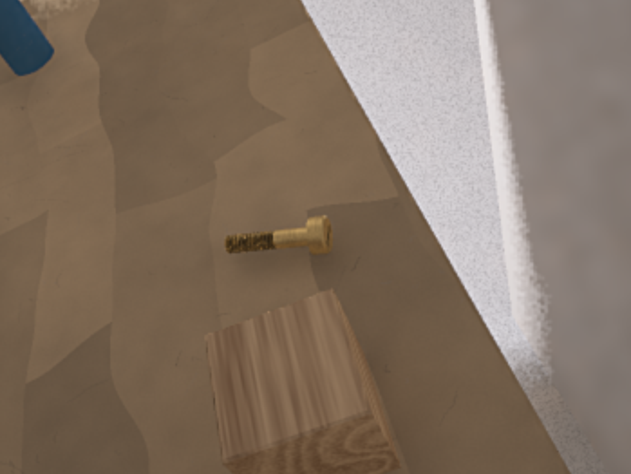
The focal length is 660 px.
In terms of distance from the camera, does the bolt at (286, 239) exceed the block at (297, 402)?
yes
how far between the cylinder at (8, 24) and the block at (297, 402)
0.347 m
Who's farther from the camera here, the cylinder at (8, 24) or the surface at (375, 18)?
the surface at (375, 18)
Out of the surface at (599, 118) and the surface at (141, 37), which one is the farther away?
the surface at (599, 118)
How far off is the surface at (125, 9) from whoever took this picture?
0.451 m
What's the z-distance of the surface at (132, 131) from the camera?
0.361 m
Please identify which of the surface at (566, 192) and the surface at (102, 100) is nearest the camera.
the surface at (102, 100)
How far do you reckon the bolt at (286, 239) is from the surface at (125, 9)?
0.270 m
